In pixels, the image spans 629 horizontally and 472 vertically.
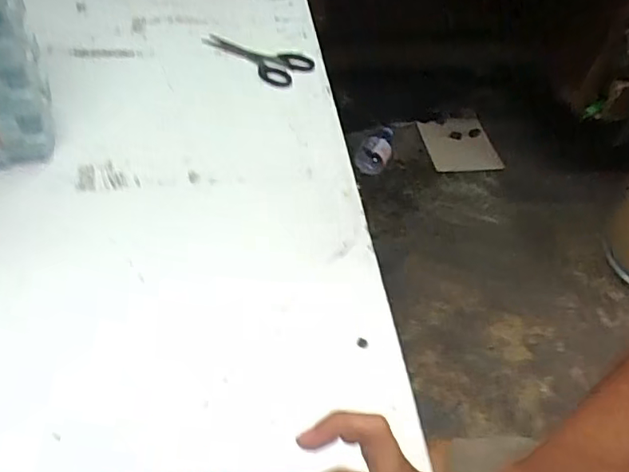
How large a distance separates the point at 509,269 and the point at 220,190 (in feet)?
3.33

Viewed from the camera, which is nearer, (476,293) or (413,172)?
(476,293)

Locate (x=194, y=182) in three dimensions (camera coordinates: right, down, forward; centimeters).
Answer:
(-11.6, -5.1, 53.2)

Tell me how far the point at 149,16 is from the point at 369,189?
2.925 feet

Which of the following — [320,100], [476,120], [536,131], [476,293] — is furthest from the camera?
[476,120]

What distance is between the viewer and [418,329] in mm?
1206

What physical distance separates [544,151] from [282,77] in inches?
40.40

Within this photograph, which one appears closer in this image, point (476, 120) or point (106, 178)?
point (106, 178)

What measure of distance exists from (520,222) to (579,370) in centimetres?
44.6

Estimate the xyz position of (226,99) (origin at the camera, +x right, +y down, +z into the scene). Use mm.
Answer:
(-98, -152, 616)

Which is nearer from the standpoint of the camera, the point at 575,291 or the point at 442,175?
the point at 575,291

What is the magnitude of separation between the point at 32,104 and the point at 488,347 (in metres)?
1.01

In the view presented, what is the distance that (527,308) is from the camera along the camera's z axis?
128.4cm

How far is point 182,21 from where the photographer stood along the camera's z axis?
0.78m

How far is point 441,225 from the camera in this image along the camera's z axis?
1.45m

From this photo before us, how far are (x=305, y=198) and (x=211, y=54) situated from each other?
11.40 inches

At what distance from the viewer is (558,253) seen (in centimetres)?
139.9

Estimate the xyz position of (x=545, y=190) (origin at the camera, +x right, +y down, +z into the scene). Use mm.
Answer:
(623, -121, 1490)

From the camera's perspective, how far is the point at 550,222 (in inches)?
58.35

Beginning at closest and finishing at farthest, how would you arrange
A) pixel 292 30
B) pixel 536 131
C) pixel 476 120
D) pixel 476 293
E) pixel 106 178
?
pixel 106 178, pixel 292 30, pixel 476 293, pixel 536 131, pixel 476 120

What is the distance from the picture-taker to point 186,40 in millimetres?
730

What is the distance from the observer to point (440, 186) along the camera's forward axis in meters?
1.56

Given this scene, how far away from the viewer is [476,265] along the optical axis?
135.9 centimetres
